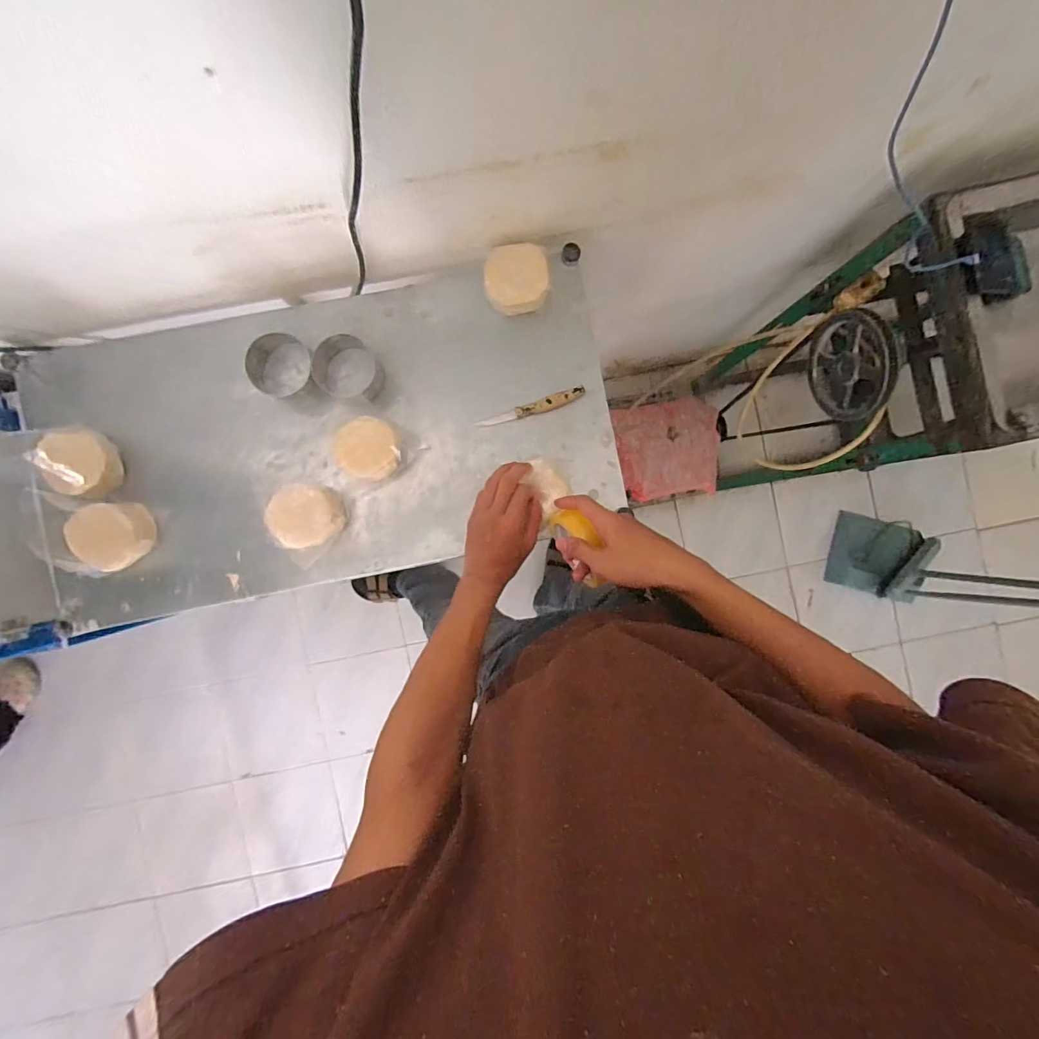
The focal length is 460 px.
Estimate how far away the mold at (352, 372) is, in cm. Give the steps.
Edge pixels: (311, 371), (384, 371)
Real size across the line of sight ≈ 9.6 cm
Apparent size = 384 - 311 = 73 px
Distance = focal length × real size / apparent size = 460 × 9.6 / 73 = 60.5 cm
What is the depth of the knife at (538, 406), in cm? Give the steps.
Edge pixels: (477, 425), (586, 391)
Real size across the line of sight ≈ 15.7 cm
Apparent size = √((586 - 477)² + (425 - 391)²) = 114 px
Distance = focal length × real size / apparent size = 460 × 15.7 / 114 = 63.4 cm
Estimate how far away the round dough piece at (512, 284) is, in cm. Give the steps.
Edge pixels: (515, 243), (515, 316)
Real size across the line of sight ≈ 9.6 cm
Apparent size = 316 - 243 = 73 px
Distance = focal length × real size / apparent size = 460 × 9.6 / 73 = 60.5 cm
